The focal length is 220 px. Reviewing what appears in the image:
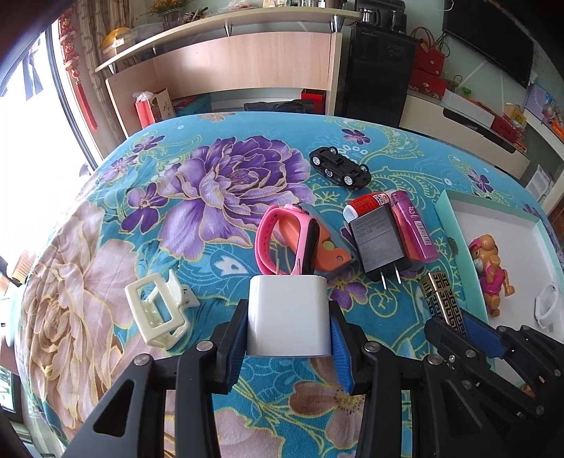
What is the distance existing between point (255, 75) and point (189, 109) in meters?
0.493

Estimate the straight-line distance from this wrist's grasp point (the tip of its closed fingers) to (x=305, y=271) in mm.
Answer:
28

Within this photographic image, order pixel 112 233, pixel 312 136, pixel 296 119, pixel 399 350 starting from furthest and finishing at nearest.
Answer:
pixel 296 119, pixel 312 136, pixel 112 233, pixel 399 350

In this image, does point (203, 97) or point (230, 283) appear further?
point (203, 97)

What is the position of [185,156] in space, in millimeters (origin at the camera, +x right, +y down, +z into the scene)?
(-146, -135, 272)

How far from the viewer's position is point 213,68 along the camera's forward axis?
967mm

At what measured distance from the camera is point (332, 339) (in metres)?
0.098

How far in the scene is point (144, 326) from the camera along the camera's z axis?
118 mm

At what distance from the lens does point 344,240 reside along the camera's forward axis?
0.179 m

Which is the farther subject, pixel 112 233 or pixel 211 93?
pixel 211 93

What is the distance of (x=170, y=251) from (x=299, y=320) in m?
0.149

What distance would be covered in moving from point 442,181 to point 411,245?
169 millimetres

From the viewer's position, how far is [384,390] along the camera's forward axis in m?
0.054

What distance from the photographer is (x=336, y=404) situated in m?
0.117

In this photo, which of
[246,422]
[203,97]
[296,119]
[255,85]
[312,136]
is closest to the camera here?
[246,422]

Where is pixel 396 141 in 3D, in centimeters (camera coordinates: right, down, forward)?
(17.9, -17.4, 28.8)

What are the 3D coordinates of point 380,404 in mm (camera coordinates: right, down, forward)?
(29, 47, 48)

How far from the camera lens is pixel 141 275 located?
170 mm

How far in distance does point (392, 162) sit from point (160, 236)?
11.98 inches

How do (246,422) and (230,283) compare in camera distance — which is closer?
(246,422)

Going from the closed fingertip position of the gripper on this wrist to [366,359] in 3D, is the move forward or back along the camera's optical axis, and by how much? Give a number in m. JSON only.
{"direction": "back", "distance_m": 0.057}

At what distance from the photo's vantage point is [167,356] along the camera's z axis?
5.25 inches

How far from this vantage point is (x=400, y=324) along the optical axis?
14.8 cm

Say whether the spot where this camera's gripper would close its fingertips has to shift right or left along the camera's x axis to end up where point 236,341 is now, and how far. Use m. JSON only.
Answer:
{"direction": "left", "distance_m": 0.020}

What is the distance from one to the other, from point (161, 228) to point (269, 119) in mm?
259

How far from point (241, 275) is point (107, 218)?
20.2cm

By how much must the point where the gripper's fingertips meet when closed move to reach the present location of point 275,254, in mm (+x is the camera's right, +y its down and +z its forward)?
(-9, -30, 54)
